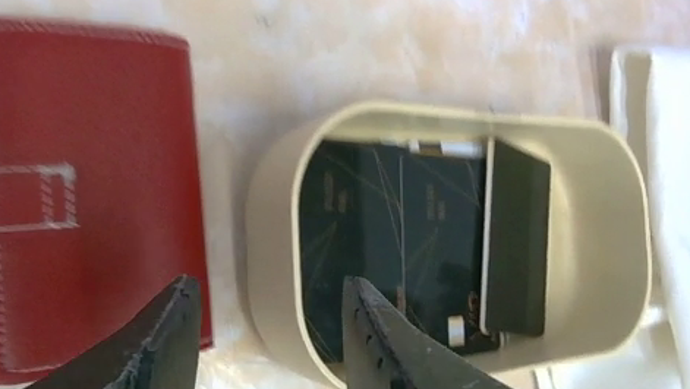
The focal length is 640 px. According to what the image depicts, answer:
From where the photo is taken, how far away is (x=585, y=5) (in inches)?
14.36

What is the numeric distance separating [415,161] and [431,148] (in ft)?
0.046

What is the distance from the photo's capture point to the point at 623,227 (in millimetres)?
311

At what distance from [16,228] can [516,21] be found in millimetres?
260

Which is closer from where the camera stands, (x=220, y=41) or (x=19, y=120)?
(x=19, y=120)

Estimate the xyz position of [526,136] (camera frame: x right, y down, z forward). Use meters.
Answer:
(0.081, -0.026, 0.297)

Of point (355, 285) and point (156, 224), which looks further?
point (156, 224)

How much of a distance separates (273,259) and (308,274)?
31mm

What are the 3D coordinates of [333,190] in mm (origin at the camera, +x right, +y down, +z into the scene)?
(-5, -1, 243)

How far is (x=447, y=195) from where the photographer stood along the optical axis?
275 mm

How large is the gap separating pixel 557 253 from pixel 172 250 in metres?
0.206

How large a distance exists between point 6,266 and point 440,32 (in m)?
0.215

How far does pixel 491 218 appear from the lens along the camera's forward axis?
28.5 centimetres

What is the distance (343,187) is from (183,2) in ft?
0.300

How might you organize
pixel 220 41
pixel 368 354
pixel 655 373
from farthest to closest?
pixel 655 373
pixel 220 41
pixel 368 354

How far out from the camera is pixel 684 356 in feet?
1.070

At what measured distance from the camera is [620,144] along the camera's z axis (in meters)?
0.297

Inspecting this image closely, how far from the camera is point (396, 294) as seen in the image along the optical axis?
25.6 centimetres

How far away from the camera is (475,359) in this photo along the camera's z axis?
0.892 ft

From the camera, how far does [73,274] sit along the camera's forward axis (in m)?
0.177

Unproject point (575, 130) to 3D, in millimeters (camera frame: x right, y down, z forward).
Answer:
(100, -28, 293)

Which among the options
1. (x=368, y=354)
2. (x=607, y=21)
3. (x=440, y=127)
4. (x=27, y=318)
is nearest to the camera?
(x=368, y=354)

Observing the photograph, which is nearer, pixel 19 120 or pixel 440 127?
pixel 19 120
